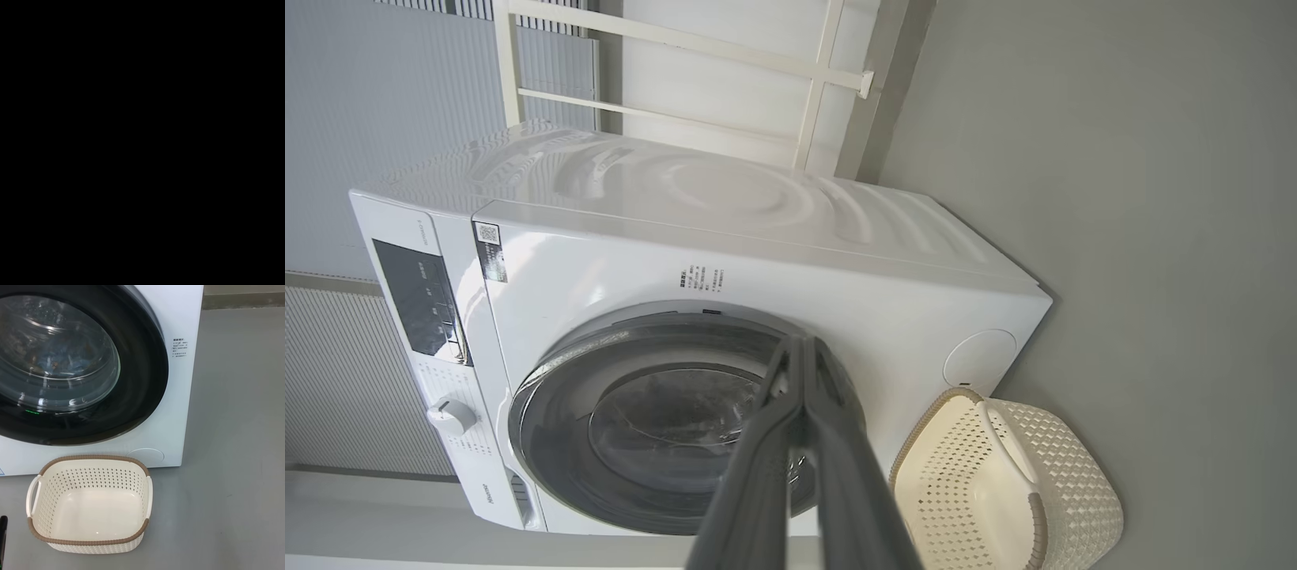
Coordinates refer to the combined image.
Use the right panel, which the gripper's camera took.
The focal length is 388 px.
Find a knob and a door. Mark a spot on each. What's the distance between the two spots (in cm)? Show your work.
Knob: at (450, 416), depth ≈ 47.3 cm
Door: at (555, 442), depth ≈ 48.7 cm
Difference in the image plane ≈ 13.3 cm
Depth difference = 48.7 - 47.3 = 1.4 cm
Straight-line distance = √(difference in the image plane² + depth difference²) = √(13.3² + 1.4²) = 13.4 cm
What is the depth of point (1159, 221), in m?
0.386
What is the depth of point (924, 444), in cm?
57.4
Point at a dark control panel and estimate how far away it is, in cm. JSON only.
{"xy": [415, 297], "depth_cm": 40.2}
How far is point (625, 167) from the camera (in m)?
0.542
